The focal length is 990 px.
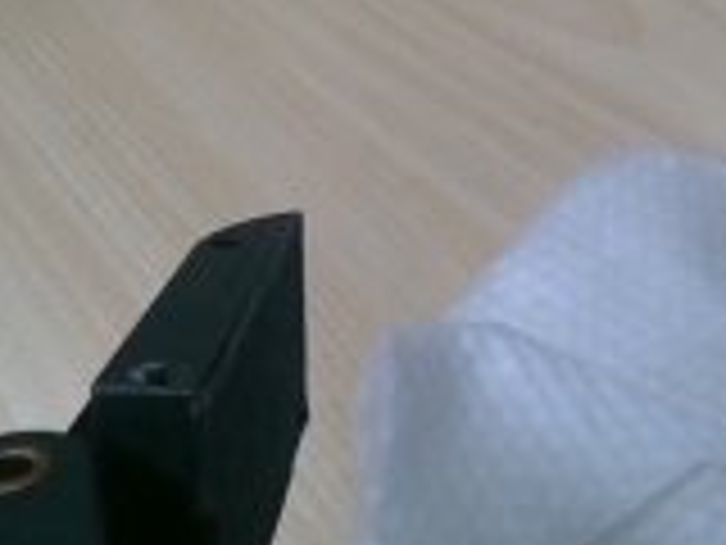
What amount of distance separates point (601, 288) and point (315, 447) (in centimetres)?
5.2

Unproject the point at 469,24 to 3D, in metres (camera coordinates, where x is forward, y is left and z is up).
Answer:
(0.197, -0.022, 0.050)

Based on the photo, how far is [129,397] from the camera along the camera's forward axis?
0.071 m

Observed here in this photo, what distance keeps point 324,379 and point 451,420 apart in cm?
3.2

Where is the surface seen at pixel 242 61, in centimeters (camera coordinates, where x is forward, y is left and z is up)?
(20.6, 2.5, 4.4)

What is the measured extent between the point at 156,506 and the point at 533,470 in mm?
74

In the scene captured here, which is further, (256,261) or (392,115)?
(392,115)

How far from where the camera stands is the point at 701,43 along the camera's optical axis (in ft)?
0.595

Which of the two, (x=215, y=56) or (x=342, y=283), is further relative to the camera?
(x=215, y=56)

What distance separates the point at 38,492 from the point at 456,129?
0.131 meters

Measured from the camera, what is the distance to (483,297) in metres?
0.158

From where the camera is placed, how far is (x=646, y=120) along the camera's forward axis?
175 millimetres

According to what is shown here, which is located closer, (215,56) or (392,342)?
(392,342)

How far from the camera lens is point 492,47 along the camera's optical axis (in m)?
0.192

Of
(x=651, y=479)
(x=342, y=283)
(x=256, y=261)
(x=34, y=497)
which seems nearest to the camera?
(x=34, y=497)

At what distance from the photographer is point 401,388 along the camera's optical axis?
0.456 ft

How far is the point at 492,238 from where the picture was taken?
17.1 centimetres

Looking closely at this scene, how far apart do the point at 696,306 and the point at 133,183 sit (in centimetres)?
10.9

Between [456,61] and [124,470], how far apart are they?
0.137m

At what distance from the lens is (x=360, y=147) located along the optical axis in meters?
0.187

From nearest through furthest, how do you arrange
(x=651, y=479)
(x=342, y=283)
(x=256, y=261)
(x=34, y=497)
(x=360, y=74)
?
1. (x=34, y=497)
2. (x=256, y=261)
3. (x=651, y=479)
4. (x=342, y=283)
5. (x=360, y=74)

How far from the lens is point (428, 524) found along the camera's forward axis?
0.137m

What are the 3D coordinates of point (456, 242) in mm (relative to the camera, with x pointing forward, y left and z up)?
(172, -17, 5)
